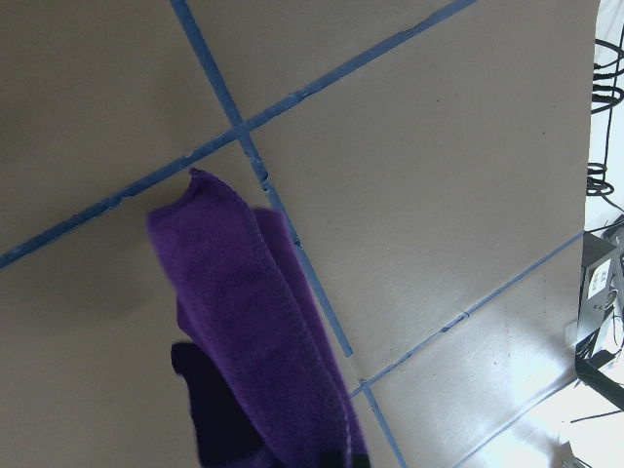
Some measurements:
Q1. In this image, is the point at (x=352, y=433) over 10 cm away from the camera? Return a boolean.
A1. True

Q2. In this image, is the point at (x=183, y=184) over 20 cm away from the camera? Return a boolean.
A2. True

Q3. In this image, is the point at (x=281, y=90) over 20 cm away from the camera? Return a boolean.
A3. True

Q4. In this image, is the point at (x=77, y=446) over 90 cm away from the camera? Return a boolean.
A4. False

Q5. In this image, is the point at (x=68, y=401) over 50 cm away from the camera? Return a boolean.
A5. False

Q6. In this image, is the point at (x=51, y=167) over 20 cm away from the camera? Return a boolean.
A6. True

